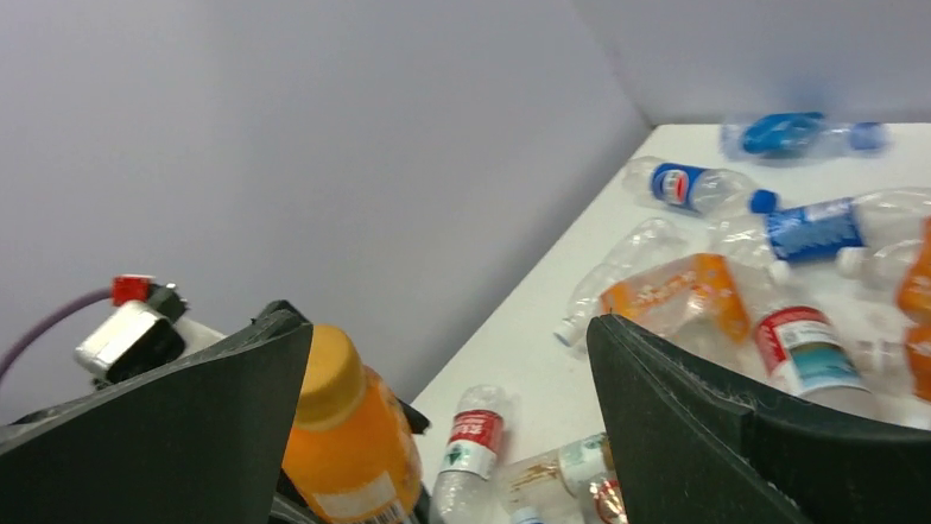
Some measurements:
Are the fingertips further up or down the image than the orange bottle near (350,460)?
In the image, the fingertips appear further up.
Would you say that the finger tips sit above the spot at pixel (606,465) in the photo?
Yes.
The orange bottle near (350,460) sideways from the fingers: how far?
Should be 4.2cm to the left.
